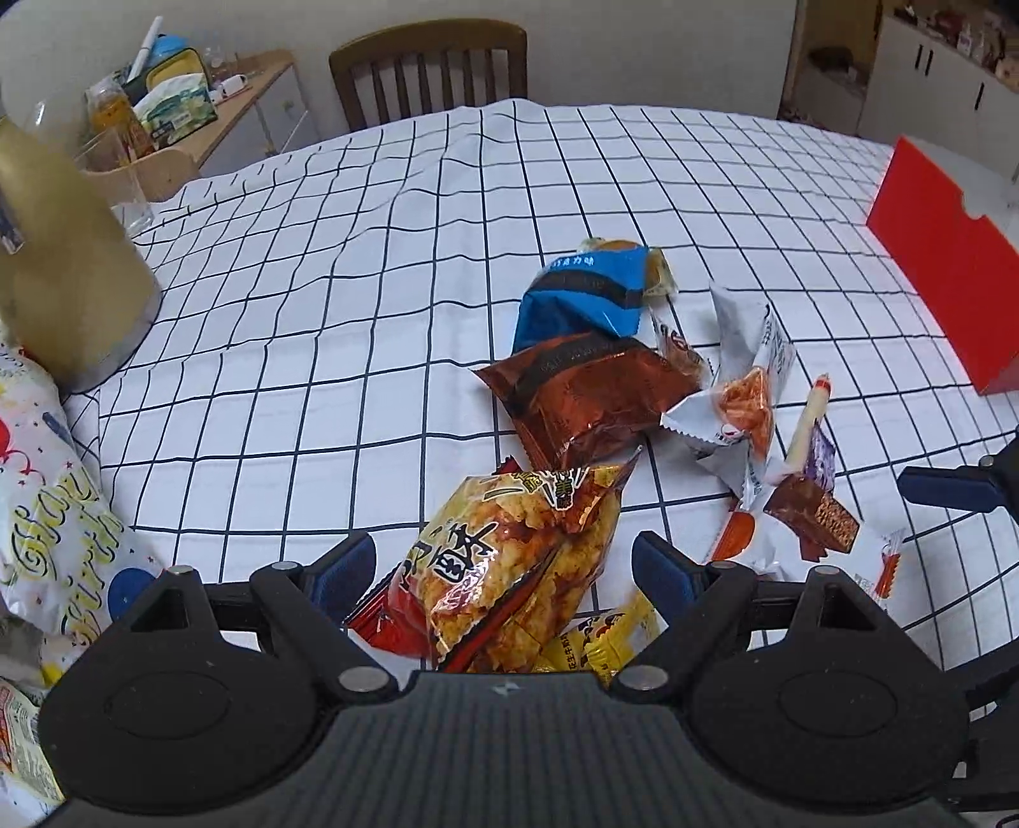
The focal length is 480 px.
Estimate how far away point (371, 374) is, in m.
0.266
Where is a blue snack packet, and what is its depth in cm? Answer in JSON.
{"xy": [589, 292], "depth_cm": 22.3}
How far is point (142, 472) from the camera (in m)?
0.244
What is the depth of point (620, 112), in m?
0.441
